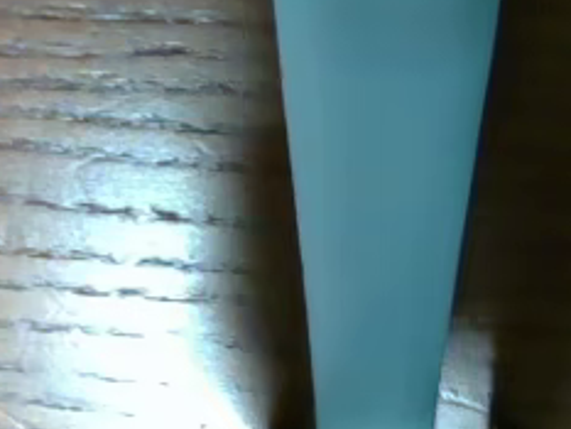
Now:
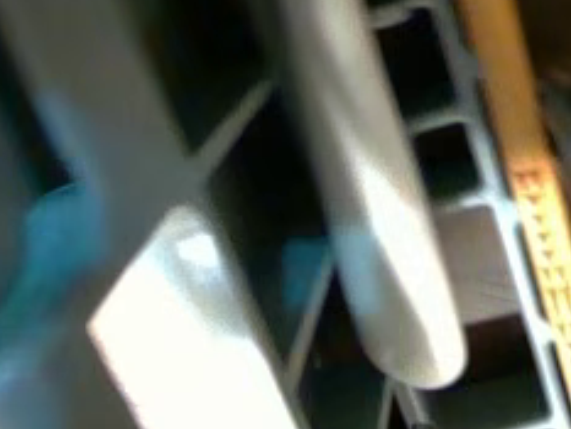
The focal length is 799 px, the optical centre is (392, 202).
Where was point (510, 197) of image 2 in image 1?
out of view
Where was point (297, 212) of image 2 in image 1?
out of view
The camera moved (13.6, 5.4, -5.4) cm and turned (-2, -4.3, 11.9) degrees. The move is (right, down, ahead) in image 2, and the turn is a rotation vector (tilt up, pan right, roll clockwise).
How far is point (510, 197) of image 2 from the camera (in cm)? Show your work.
In image 1: out of view, so can't triangulate
Estimated depth: about 15.0 cm
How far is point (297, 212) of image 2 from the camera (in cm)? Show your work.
In image 1: out of view, so can't triangulate
Estimated depth: about 15.8 cm
